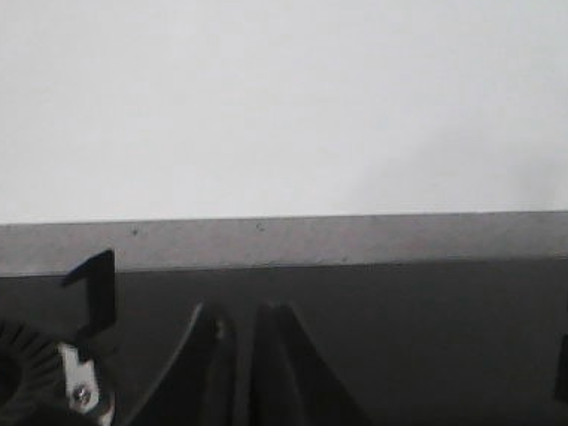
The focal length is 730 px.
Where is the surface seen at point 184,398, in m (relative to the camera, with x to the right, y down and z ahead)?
(-0.011, 0.020, 0.082)

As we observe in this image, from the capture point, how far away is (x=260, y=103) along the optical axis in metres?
0.577

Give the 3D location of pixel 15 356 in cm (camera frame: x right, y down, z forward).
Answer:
(-13.2, 7.0, 36.5)

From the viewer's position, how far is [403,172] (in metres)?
0.626

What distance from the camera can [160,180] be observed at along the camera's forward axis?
0.588 meters

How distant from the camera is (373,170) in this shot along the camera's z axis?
62.1 cm

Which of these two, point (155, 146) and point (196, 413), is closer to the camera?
point (196, 413)

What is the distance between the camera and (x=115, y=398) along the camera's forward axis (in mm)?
382

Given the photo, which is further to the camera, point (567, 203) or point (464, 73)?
point (567, 203)

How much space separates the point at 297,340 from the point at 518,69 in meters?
0.561

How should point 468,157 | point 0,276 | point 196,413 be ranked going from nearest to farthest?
point 196,413 < point 0,276 < point 468,157

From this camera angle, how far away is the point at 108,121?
55.9cm

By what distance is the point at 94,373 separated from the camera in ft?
1.292

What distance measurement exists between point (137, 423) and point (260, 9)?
50.2 cm

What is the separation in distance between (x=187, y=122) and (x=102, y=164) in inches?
2.95

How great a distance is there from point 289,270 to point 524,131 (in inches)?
9.73

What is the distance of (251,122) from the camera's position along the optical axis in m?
0.583

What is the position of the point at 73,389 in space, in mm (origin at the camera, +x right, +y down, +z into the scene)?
(-106, 88, 376)

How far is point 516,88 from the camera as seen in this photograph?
614mm

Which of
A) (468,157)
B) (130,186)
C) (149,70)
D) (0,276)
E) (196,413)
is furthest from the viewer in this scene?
(468,157)

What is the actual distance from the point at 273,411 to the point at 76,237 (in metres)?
0.507

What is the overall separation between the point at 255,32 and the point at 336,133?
108 mm
